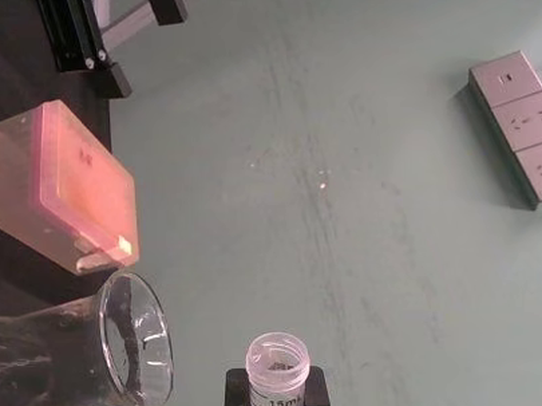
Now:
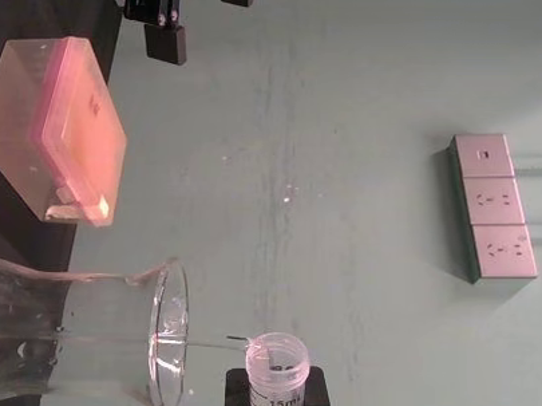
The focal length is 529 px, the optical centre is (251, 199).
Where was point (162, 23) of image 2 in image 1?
[91, 66]
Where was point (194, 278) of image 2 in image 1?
[257, 286]
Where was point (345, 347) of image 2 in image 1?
[422, 311]
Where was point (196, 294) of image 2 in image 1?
[262, 301]
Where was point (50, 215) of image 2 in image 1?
[81, 267]
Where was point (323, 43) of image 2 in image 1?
[314, 24]
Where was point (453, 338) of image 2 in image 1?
[529, 270]
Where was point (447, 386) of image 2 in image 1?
[538, 320]
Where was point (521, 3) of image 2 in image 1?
out of view
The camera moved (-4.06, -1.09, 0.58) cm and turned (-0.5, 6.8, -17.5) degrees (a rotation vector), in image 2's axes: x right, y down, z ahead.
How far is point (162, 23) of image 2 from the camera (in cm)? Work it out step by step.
Same point in image 1: (91, 66)
Lens distortion: small
With the camera's turn undone = (91, 66) rotated by (0.5, -6.8, 17.5) degrees = (71, 2)
Disparity in x = 71 − 162 = -91 px
Pixels from centre = 71 − 251 = -180 px
Depth = (focal length × move right − pixels from centre × move ahead) / disparity = (529 × (-4.06) − (-180) × 0.58) / (-91) = (-2147.74 − (-104.4)) / (-91) = -2043.34 / (-91) = 22.5 cm
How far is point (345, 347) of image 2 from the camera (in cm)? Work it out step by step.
Same point in image 1: (422, 311)
Lens distortion: small
With the camera's turn undone = (422, 311) rotated by (0.5, -6.8, 17.5) degrees = (316, 339)
Disparity in x = 316 − 345 = -29 px
Pixels from centre = 316 − 251 = 65 px
Depth = (focal length × move right − pixels from centre × move ahead) / disparity = (529 × (-4.06) − 65 × 0.58) / (-29) = (-2147.74 − 37.7) / (-29) = -2185.44 / (-29) = 75.4 cm
